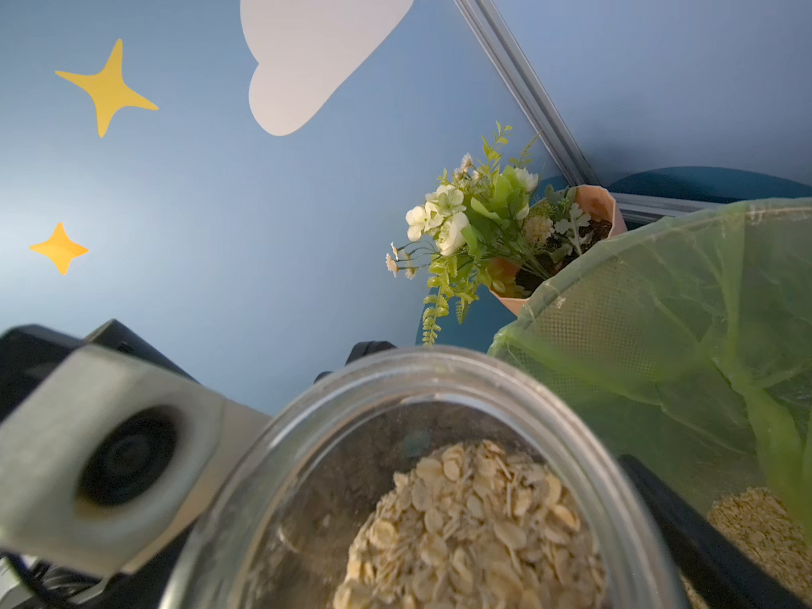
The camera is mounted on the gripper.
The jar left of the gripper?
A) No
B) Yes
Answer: B) Yes
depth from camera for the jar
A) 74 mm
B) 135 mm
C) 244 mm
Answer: A) 74 mm
